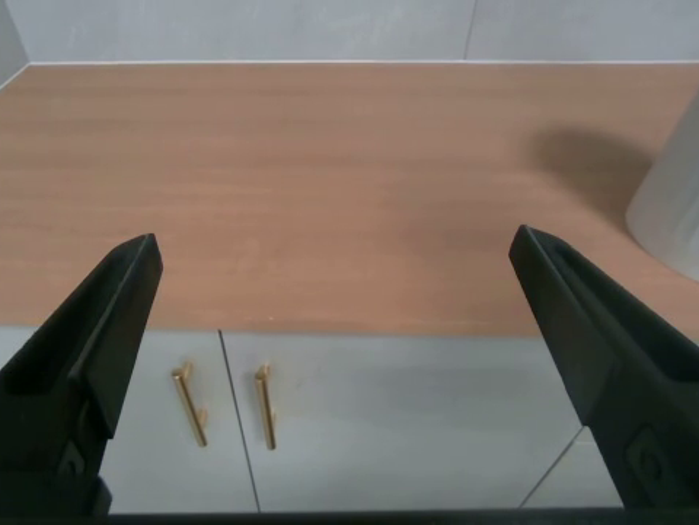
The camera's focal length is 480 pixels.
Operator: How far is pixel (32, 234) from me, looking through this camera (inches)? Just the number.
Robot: 18.9
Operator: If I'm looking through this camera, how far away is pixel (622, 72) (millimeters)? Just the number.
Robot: 900
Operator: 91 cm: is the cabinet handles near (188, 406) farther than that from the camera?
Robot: No.
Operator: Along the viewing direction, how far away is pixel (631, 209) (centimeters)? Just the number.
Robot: 54.0
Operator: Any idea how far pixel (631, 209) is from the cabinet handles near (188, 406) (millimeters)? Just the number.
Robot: 520
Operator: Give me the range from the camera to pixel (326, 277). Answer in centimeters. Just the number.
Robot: 45.7
